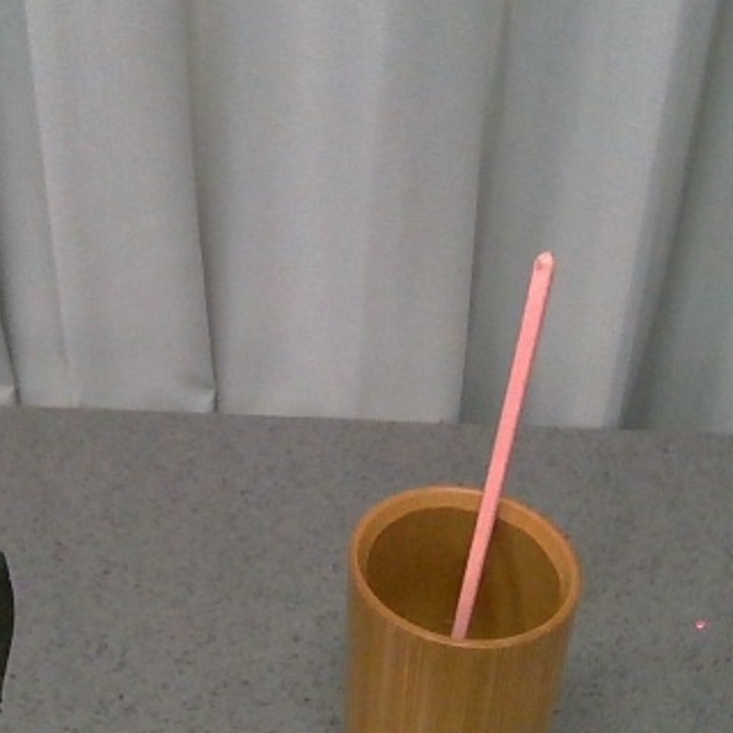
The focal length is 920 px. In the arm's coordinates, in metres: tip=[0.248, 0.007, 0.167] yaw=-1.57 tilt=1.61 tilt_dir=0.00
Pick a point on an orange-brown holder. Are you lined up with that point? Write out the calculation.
Orange-brown holder: at (459, 704)
Spot straight below the gripper: below the image
Error right in the image ≈ 0.043 m
Error up in the image ≈ 0.143 m
Image right, in the arm's axes = (cos(yaw), sin(yaw)) = (cos(-1.57), sin(-1.57)) = (0.001, -1.000)
Image up, in the arm's axes = (-sin(yaw), cos(yaw)) = (1.000, 0.001)
Move = error right × image right + error up × image up = 0.043 × (0.001, -1.000) + 0.143 × (1.000, 0.001) = (0.143, -0.043) m
Target = tip + move = (0.248, 0.007) + (0.143, -0.043) = (0.391, -0.036) m
Length of the move = √(0.143² + (-0.043)²) = 0.149 m
Lined up (within 0.02 m)? 0.149 ≥ 0.02, so no
